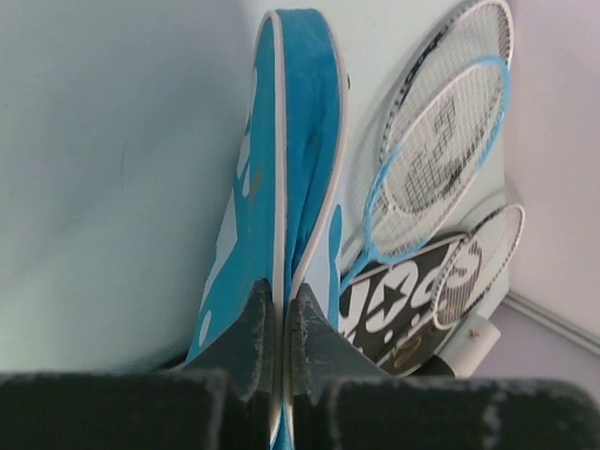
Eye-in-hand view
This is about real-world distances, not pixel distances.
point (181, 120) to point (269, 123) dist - 15.7 centimeters
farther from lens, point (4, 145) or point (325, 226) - Point (4, 145)
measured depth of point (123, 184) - 27.5 centimeters
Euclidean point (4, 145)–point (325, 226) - 18.2 centimeters
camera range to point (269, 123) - 14.4 centimeters
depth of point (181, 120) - 28.4 centimeters
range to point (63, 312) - 28.4 centimeters
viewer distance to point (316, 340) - 9.3 centimeters
